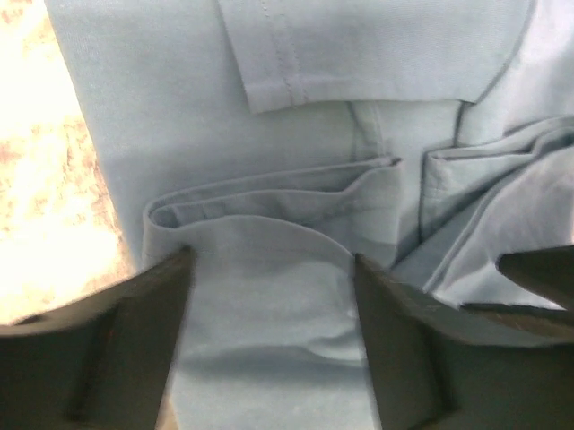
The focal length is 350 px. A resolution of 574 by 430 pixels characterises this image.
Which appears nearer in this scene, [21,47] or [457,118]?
[21,47]

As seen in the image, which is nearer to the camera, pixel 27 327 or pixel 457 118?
pixel 27 327

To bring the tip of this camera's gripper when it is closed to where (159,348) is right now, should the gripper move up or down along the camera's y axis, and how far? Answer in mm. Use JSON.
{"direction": "down", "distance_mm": 25}

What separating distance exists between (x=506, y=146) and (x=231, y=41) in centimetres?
16.0

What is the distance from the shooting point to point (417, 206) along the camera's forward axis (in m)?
0.201

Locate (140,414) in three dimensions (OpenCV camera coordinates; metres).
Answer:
(-0.042, 0.056, 0.099)

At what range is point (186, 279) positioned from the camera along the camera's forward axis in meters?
0.144

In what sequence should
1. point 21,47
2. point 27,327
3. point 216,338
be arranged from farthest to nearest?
point 216,338
point 21,47
point 27,327

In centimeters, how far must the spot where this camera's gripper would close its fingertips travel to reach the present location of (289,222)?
2.5

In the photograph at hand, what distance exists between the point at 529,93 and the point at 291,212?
0.156m

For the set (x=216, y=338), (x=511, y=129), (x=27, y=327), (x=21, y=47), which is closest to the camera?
(x=27, y=327)

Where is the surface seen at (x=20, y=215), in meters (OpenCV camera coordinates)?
(-0.107, -0.001, 0.140)

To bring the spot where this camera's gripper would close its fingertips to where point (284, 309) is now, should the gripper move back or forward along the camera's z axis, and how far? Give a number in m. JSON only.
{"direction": "forward", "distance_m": 0.043}

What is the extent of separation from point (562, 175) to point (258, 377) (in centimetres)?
21.8

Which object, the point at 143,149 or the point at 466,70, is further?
the point at 466,70

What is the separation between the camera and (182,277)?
13.7 cm

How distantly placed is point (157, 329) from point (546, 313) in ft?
0.501

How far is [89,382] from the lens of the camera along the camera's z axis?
0.074 metres

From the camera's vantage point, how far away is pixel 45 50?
125mm

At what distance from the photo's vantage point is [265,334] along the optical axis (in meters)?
0.192

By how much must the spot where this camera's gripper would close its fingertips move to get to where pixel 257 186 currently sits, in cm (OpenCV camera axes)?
(-0.7, -3.2, 1.8)

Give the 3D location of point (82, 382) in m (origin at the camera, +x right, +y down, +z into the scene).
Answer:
(-0.042, 0.034, 0.071)

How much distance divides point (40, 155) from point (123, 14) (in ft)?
0.205

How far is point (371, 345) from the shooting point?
11.8 centimetres

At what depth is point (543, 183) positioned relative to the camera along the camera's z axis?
8.28 inches

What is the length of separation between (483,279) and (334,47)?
0.558 feet

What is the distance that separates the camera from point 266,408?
0.180 metres
